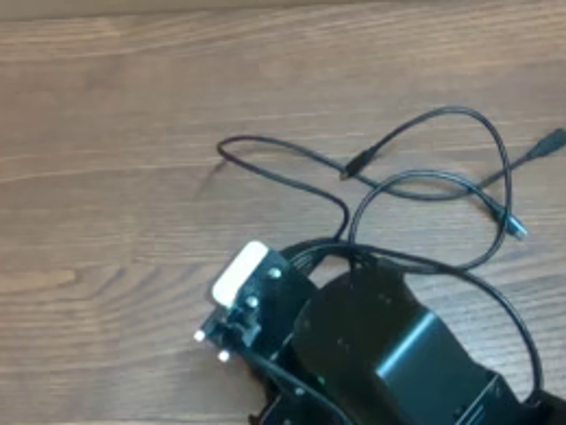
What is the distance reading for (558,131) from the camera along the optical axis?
625 millimetres

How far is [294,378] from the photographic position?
39.1cm

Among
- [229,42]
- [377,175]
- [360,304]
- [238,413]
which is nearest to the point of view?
[360,304]

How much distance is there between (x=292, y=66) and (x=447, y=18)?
15.4cm

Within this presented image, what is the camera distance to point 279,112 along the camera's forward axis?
0.63 metres

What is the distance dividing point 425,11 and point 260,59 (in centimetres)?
16.4

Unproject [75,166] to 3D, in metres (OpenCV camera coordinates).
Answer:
(-0.181, -0.039, 0.612)

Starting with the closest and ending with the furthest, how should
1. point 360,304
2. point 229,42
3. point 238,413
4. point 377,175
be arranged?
point 360,304, point 238,413, point 377,175, point 229,42

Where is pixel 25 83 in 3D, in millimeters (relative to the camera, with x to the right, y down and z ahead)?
(-237, -117, 646)

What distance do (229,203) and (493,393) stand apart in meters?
0.34

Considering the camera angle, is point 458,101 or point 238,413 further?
point 458,101

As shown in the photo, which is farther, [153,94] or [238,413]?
[153,94]

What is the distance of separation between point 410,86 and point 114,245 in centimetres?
29.6

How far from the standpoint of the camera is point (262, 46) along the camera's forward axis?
0.66 meters

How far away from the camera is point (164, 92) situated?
2.105ft

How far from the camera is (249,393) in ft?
1.75

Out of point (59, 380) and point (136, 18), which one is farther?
point (136, 18)

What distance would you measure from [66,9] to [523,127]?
432 mm

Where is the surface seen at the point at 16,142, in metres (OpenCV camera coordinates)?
(-0.236, -0.061, 0.621)

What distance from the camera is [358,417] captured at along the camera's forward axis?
31.3 centimetres

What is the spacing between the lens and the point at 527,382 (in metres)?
0.54

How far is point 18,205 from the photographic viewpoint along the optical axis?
1.957 ft

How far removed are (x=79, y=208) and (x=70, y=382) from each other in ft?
0.48
